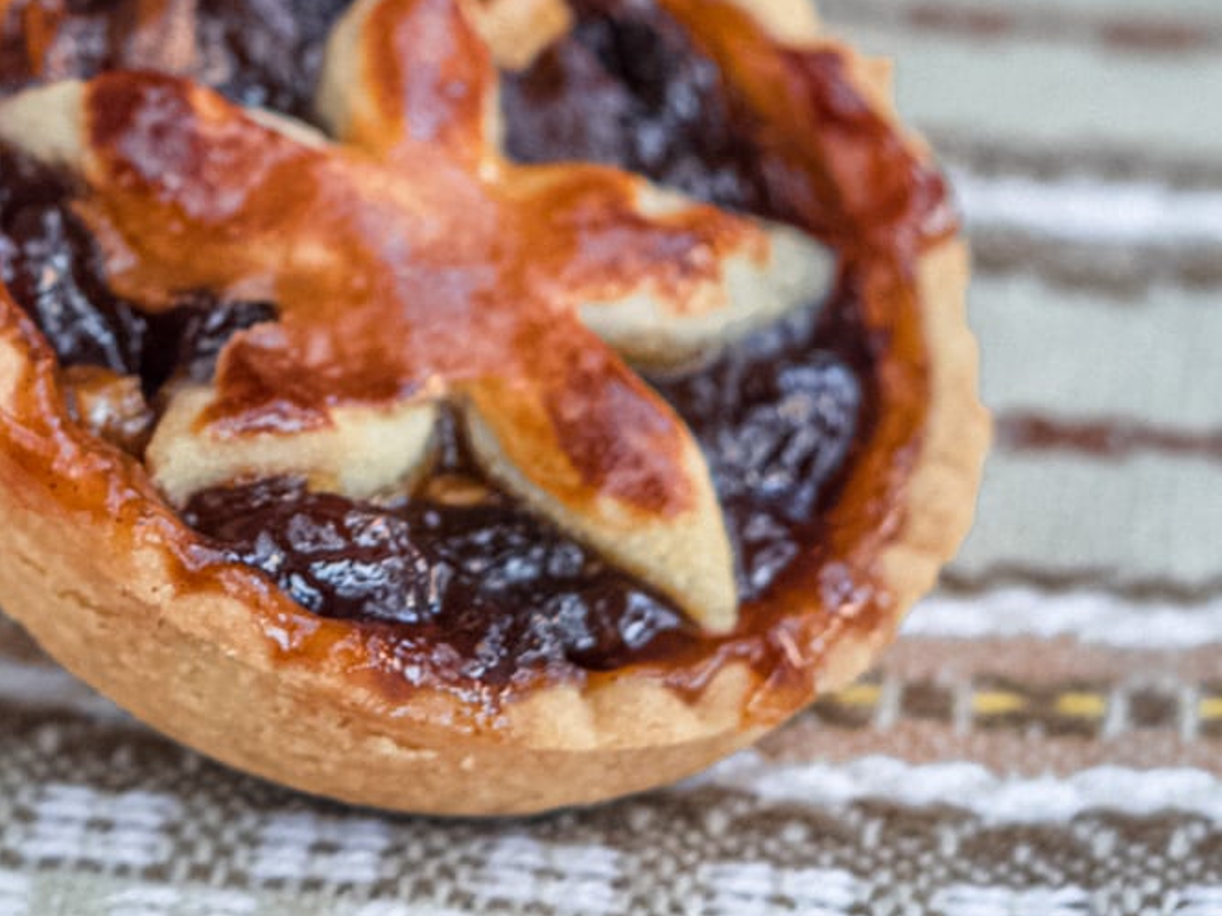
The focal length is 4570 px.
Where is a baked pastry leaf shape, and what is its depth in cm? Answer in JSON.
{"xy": [421, 282], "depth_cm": 29.6}
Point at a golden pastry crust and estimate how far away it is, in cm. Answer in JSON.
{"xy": [107, 504], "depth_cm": 28.1}
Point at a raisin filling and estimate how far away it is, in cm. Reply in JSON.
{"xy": [552, 111], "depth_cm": 31.5}
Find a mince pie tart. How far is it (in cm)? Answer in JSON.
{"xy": [399, 297], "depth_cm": 29.5}
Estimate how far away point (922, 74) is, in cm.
36.6
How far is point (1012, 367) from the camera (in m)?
0.338
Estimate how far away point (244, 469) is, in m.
0.287
